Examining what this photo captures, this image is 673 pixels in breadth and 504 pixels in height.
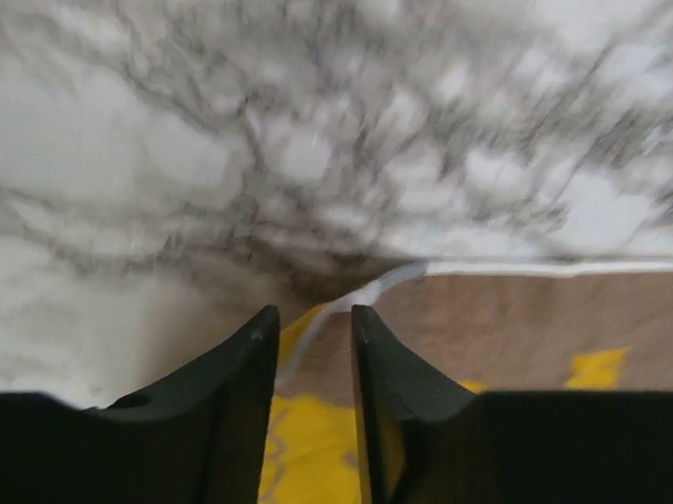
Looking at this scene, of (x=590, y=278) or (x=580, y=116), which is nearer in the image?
(x=580, y=116)

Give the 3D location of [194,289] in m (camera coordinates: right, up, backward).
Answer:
(-0.061, -0.016, -0.196)

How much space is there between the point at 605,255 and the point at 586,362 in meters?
0.067

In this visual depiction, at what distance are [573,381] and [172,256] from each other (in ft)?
0.767

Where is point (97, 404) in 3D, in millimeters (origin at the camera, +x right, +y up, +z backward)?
(-109, -70, -206)

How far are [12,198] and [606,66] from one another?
24.8 centimetres

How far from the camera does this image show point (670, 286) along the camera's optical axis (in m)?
0.257

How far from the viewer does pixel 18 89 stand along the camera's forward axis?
6.06 inches

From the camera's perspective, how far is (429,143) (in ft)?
0.638

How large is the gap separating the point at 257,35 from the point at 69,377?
0.164 m

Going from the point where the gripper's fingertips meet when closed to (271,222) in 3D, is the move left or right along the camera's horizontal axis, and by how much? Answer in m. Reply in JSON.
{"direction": "left", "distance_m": 0.020}

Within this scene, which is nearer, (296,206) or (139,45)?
(139,45)

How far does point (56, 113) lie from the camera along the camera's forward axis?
0.521 ft

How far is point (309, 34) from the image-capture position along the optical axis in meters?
0.168

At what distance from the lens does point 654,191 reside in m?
0.232

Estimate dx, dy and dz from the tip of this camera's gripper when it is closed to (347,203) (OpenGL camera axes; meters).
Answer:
(0.012, 0.041, -0.047)

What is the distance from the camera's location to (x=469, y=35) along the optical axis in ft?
0.594

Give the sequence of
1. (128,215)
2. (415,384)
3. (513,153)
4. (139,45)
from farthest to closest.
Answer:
(513,153), (128,215), (139,45), (415,384)

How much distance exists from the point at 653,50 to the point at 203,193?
0.206 metres

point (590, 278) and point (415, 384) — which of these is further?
point (590, 278)

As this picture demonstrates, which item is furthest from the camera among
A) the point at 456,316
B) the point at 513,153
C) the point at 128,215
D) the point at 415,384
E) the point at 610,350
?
the point at 610,350

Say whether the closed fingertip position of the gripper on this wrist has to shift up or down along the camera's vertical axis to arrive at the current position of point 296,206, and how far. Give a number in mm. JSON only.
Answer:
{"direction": "up", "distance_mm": 40}

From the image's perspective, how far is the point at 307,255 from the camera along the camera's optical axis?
20.1 cm

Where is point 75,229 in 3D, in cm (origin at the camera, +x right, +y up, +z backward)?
(-10.1, 0.9, -17.5)

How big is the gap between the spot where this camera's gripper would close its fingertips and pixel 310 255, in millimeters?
56

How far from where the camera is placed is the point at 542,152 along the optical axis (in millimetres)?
209

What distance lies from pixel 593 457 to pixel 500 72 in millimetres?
189
